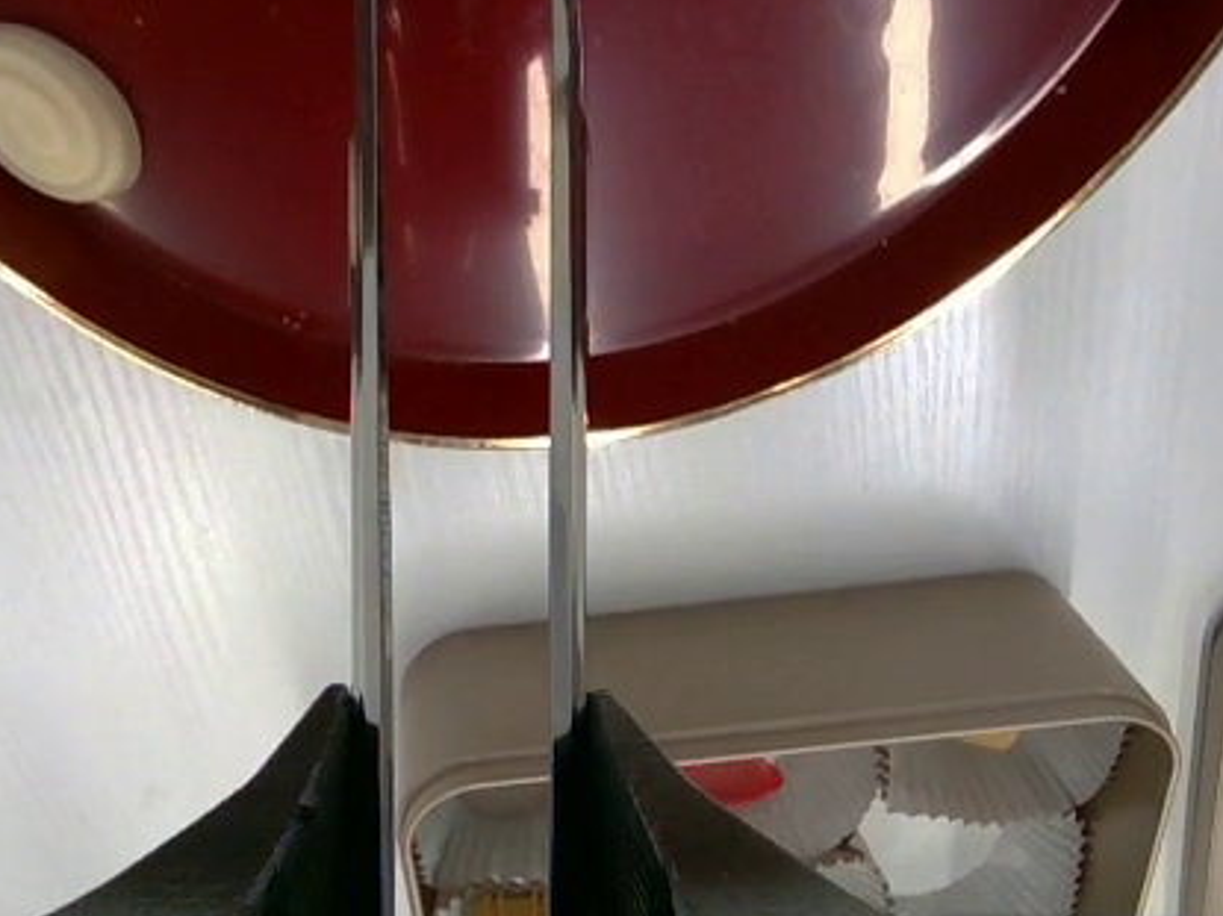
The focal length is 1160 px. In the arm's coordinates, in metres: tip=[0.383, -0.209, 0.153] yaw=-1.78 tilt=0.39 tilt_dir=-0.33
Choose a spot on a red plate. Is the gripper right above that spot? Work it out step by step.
Red plate: at (856, 92)
Going straight down, the gripper lands at: (446, 404)
Gap right in the image ≈ 0.085 m
Gap up in the image ≈ 0.063 m
Image right, in the arm's axes = (cos(yaw), sin(yaw)) = (cos(-1.78), sin(-1.78)) = (-0.208, -0.978)
Image up, in the arm's axes = (-sin(yaw), cos(yaw)) = (0.978, -0.208)
Move = gap right · image right + gap up · image up = 0.085 · (-0.208, -0.978) + 0.063 · (0.978, -0.208) = (0.044, -0.096) m
New position = tip + move = (0.383, -0.209) + (0.044, -0.096) = (0.427, -0.305) m
Length of the move = √(0.044² + (-0.096)²) = 0.106 m
Lined up (within 0.02 m)? 0.106 ≥ 0.02, so no
